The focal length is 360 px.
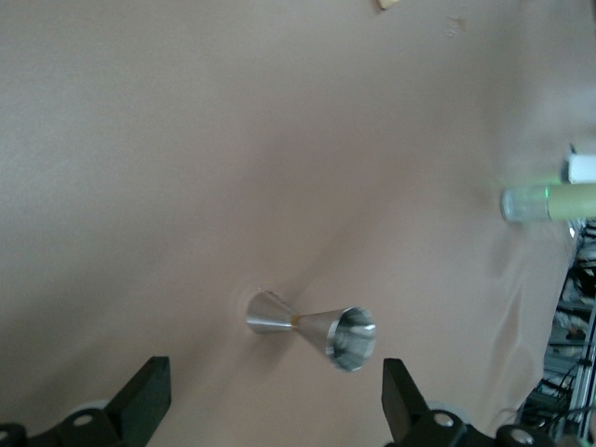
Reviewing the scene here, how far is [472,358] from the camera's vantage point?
0.64 metres

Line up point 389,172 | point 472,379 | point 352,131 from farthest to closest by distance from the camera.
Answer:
point 472,379
point 389,172
point 352,131

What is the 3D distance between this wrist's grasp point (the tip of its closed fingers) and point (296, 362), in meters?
0.22

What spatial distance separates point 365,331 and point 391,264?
0.729ft

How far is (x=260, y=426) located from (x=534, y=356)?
2.599 ft

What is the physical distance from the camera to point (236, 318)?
32.5 cm

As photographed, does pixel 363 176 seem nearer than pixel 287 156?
No

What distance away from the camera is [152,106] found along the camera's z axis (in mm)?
279

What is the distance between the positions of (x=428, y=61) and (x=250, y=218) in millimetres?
410

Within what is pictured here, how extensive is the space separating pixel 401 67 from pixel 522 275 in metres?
0.58

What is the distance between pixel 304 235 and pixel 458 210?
35.3cm

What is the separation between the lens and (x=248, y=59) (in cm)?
33.8

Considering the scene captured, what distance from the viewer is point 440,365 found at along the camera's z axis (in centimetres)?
56.4

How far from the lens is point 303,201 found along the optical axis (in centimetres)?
38.0

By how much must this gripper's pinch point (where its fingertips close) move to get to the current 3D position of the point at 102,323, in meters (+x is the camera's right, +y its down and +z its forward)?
(-0.130, 0.006, 0.089)

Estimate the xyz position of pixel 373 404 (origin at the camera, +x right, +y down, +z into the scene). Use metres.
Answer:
(0.092, 0.224, 0.453)

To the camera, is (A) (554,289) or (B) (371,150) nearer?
(B) (371,150)

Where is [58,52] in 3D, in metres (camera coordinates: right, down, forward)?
(-0.162, -0.117, 0.239)

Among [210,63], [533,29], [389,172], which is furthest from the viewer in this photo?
[533,29]

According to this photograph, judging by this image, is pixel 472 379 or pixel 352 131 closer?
pixel 352 131

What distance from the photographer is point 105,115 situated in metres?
0.26

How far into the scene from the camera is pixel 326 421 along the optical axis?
15.65 inches

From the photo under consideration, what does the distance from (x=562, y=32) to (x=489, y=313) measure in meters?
0.93

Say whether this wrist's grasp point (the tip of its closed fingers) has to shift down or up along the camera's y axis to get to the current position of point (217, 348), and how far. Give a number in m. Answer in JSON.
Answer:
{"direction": "down", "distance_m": 0.043}

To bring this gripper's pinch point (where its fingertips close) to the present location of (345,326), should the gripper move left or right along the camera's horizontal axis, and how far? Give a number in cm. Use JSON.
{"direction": "right", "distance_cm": 4.4}

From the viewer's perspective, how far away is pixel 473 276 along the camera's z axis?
0.65 meters

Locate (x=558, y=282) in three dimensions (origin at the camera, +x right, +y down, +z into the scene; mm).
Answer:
(712, 153, 990)
